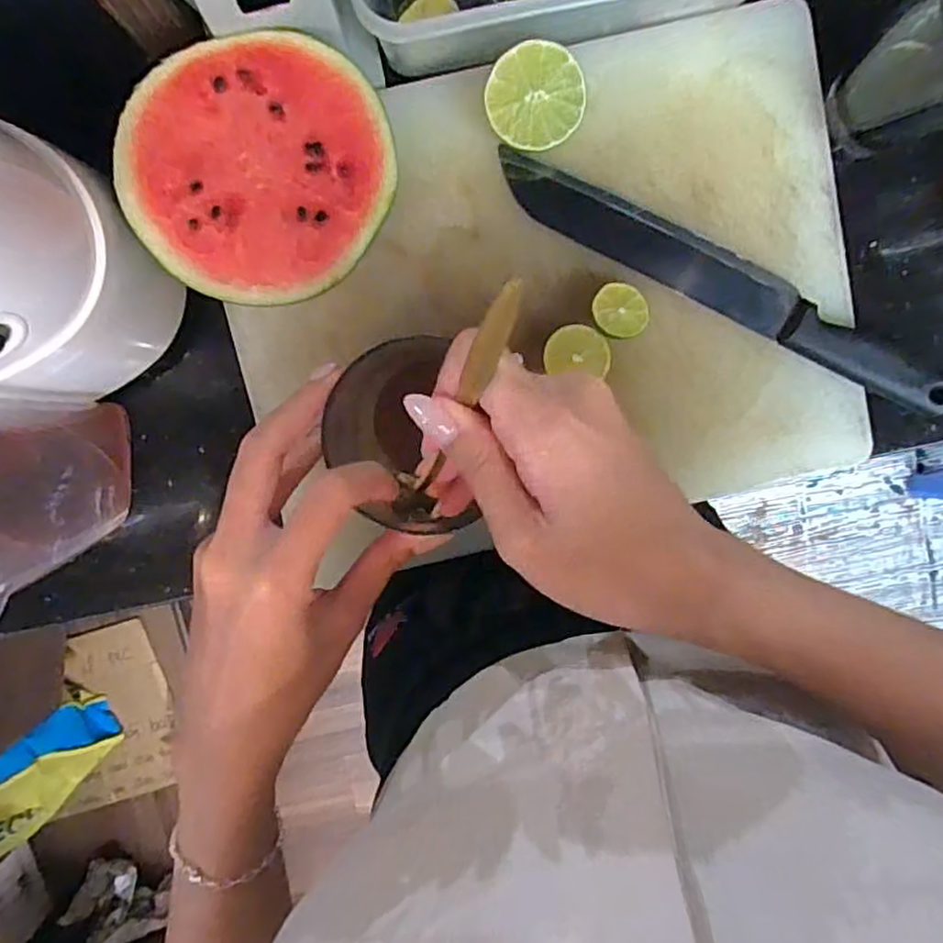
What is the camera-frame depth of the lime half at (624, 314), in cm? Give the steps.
Edge pixels: (591, 311), (650, 311)
True span parallel to the image plane: about 3.7 cm
Span in the image = 650 - 591 = 59 px
Focal length: about 640 px
Distance from the camera = focal length * true span / span in the image = 640 * 3.7 / 59 = 40.1 cm
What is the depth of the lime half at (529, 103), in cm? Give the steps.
Edge pixels: (535, 39), (535, 152)
True span parallel to the image plane: about 6.7 cm
Span in the image = 152 - 39 = 113 px
Distance from the camera = focal length * true span / span in the image = 640 * 6.7 / 113 = 37.9 cm
